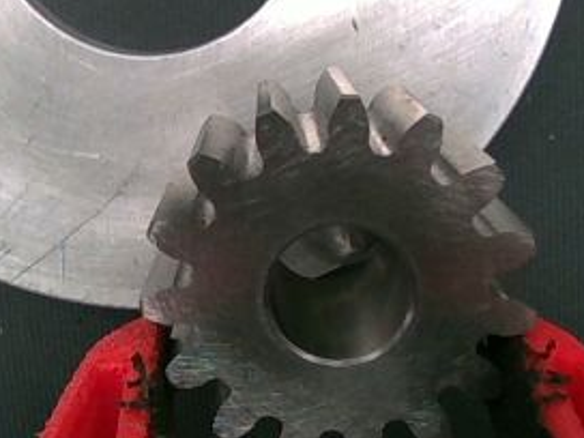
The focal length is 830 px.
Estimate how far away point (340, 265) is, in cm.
9.8
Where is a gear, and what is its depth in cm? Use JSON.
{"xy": [333, 247], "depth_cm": 9.7}
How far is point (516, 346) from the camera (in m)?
0.09
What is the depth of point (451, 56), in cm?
13.5
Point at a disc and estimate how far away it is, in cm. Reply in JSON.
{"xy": [20, 142], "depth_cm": 13.7}
